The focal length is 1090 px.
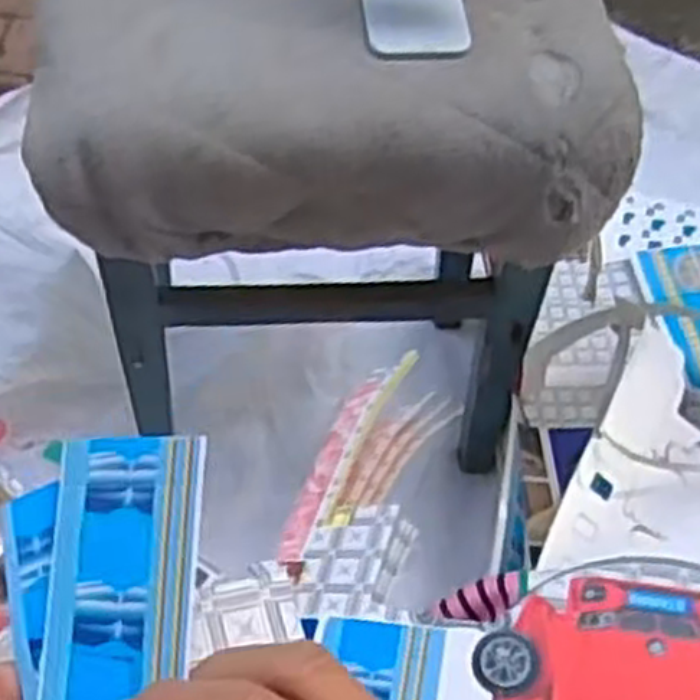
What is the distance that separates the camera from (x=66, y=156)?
657mm

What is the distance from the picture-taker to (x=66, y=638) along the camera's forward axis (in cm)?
32.3

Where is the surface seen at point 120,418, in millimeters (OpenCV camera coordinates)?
(-212, 63, 986)

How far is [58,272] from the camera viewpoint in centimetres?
98.7

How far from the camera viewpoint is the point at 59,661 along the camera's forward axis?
322mm

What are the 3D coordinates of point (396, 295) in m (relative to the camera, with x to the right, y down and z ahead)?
(0.034, -0.040, 0.842)

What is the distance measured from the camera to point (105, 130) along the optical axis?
647 mm

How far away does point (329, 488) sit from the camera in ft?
1.731

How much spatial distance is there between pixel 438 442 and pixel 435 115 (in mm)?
449

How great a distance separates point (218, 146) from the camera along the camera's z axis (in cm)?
65.7

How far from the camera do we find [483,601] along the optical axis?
0.477m

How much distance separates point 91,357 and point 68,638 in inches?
26.60

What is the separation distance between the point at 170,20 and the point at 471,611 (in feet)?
1.362

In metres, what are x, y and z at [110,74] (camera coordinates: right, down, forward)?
(-0.146, -0.167, 0.661)

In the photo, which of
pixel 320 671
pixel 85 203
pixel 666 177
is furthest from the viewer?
pixel 666 177

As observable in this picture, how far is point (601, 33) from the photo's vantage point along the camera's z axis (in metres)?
0.698

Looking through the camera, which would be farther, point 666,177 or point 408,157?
point 666,177

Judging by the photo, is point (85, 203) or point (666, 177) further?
point (666, 177)

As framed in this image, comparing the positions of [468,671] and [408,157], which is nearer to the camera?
[468,671]

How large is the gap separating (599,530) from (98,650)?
628 millimetres

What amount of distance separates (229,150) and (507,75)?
6.87 inches

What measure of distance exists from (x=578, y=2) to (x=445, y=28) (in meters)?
0.090

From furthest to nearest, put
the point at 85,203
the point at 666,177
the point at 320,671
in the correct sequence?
1. the point at 666,177
2. the point at 85,203
3. the point at 320,671
